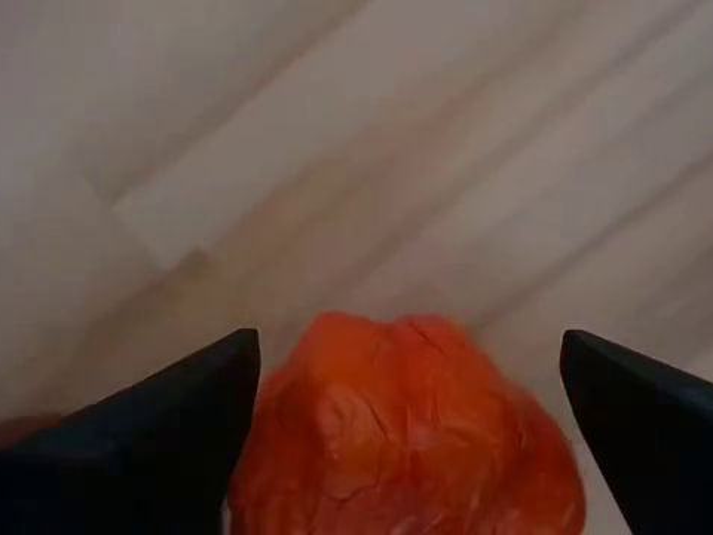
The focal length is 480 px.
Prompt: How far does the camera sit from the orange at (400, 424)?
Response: about 8.9 centimeters

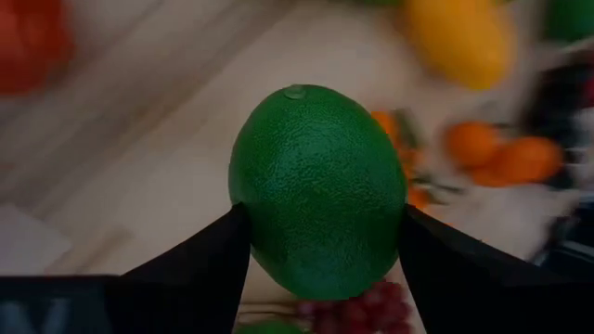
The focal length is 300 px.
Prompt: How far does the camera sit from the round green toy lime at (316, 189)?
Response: about 9.0 centimeters

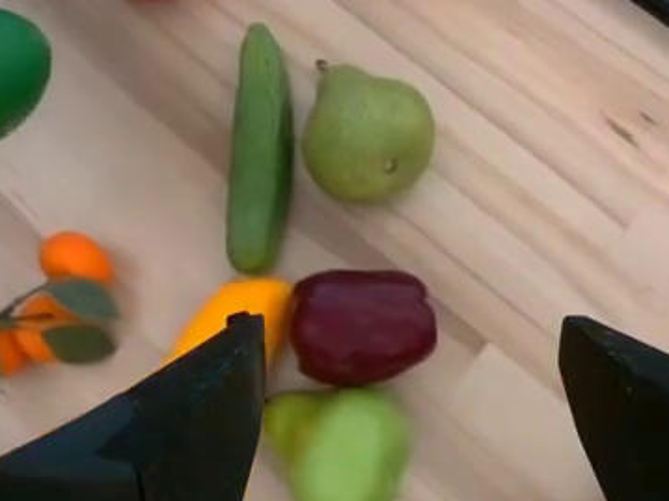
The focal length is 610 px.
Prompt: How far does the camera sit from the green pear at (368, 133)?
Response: about 33.6 centimeters

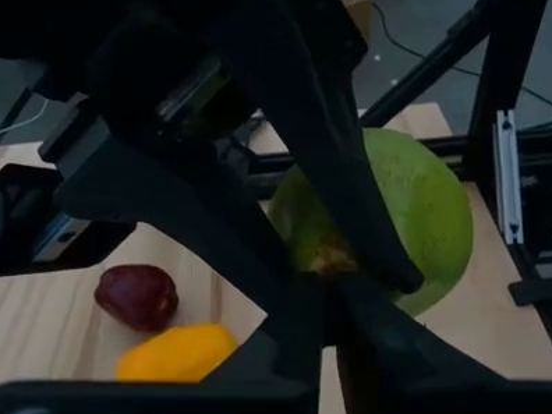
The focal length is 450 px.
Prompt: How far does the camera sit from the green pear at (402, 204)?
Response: about 12.4 centimeters

